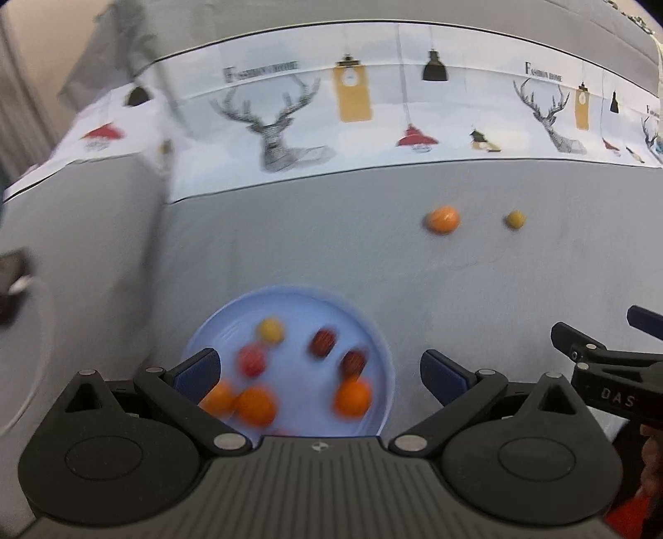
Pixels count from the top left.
Of the surface at (272, 320) and the surface at (250, 36), which has the smaller depth? surface at (272, 320)
checking depth order, the surface at (186, 322) or the surface at (298, 253) nearer the camera? surface at (186, 322)
how far between the surface at (298, 253) and the surface at (186, 322)
Use cm. Just the number. 15.7
I'd like the distance from the camera to the surface at (329, 97). Use cm. Just the number. 48.5
